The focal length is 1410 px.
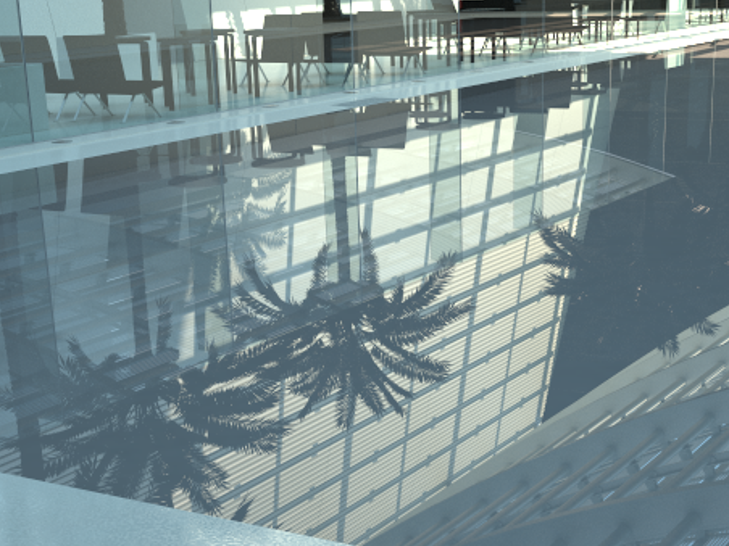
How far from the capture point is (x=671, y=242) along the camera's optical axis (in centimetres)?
792

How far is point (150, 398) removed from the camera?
5.28 metres

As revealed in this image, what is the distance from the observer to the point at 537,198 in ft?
31.4

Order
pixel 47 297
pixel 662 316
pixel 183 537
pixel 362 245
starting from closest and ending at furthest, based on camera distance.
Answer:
pixel 183 537 < pixel 662 316 < pixel 47 297 < pixel 362 245

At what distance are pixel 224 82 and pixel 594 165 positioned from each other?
593 cm

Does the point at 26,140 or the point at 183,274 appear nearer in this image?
the point at 183,274

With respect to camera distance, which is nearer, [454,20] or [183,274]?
[183,274]

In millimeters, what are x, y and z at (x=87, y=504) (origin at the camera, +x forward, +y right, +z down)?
(4181, -832, 697)

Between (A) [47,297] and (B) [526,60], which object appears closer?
(A) [47,297]

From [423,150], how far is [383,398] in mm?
7281

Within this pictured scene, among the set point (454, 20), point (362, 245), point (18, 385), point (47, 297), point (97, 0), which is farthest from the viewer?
point (454, 20)

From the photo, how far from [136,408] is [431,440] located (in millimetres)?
1170

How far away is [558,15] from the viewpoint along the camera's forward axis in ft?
76.1

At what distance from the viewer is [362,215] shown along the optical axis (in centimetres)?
916

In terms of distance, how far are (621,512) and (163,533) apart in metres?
1.31

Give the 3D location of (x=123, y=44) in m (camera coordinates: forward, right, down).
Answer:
(14.39, -2.39, -2.24)

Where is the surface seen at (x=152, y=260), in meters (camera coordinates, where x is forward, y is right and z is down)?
(7.93, -1.18, -0.06)

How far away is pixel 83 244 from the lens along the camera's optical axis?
8.48m

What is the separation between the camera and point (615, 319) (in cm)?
623

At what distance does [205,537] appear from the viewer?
12.8 ft

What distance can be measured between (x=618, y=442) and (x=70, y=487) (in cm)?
178

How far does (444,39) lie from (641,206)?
1129 cm

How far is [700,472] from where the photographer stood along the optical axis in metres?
4.29
